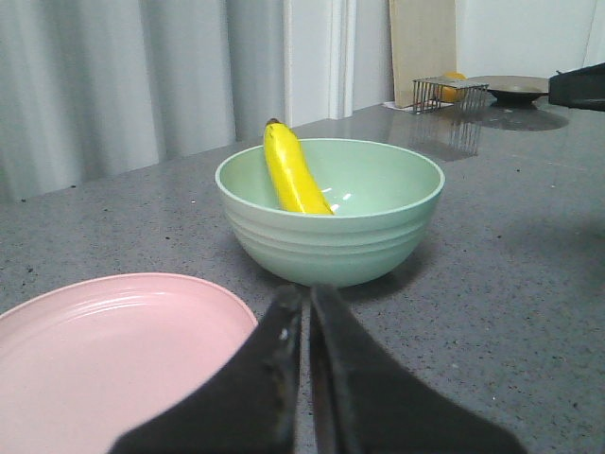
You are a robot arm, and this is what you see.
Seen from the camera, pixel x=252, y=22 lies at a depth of 79.9 cm.
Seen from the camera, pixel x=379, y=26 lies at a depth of 99.8 cm.
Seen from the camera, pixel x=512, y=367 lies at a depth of 32.2 cm.
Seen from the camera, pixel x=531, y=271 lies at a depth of 43.6 cm.
